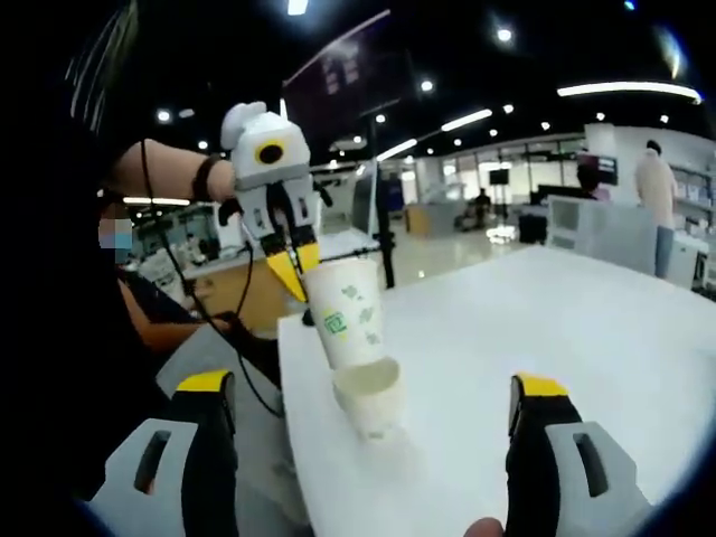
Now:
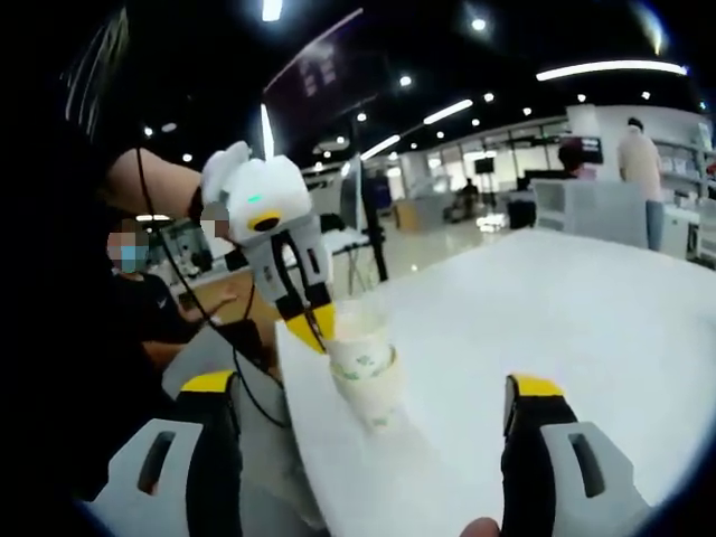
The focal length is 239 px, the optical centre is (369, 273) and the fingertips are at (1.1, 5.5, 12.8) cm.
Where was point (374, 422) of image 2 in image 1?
[370, 435]
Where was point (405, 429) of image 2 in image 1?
[403, 441]
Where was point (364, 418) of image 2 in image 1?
[360, 431]
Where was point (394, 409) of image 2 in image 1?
[392, 423]
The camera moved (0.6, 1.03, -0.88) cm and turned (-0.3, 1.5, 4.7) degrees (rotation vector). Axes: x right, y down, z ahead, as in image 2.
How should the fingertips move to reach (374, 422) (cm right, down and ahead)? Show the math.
In image 1: (370, 435)
Lens distortion: too large to triangulate
Estimated depth: about 24.1 cm
Right of the camera: about 0.6 cm
Down from the camera: about 17.6 cm
From the fingertips = (right, down, depth) - fingertips = (0.6, 17.6, 24.1) - (1.1, 5.5, 12.8) = (-0.5, 12.1, 11.3) cm
Between the fingers? no
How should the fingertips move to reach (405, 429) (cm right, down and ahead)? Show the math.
In image 1: (403, 441)
Lens distortion: too large to triangulate
Estimated depth: about 24.9 cm
Right of the camera: about 4.5 cm
Down from the camera: about 19.5 cm
From the fingertips = (right, down, depth) - fingertips = (4.5, 19.5, 24.9) - (1.1, 5.5, 12.8) = (3.4, 14.0, 12.1) cm
Between the fingers? no
